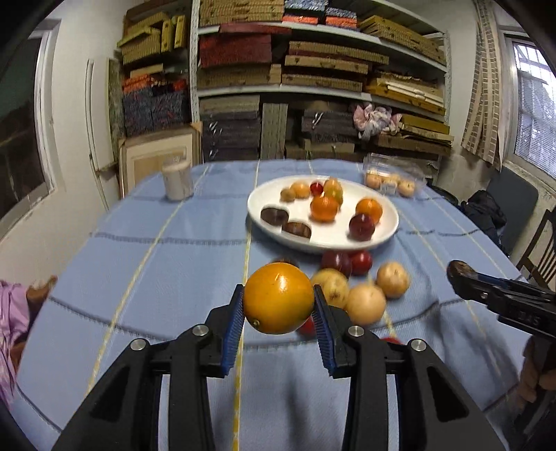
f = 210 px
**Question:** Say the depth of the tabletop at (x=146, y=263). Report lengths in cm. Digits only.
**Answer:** 26.8

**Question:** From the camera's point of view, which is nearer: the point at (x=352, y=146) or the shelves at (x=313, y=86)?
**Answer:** shelves at (x=313, y=86)

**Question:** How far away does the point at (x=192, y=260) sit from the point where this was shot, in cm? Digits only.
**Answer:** 27.9

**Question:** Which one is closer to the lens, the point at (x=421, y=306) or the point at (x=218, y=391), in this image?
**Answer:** point at (x=218, y=391)

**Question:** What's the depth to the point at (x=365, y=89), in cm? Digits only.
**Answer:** 112.5

